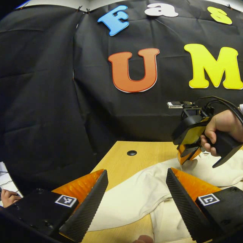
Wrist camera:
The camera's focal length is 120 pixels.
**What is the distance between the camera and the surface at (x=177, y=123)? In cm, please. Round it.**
~62 cm

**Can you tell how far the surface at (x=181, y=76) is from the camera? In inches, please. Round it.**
~21 in

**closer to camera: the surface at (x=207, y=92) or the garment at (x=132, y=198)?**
the garment at (x=132, y=198)

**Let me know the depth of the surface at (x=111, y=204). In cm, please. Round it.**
~29 cm

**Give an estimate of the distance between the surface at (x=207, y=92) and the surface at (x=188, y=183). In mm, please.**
~614 mm

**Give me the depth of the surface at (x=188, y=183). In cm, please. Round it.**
~9 cm

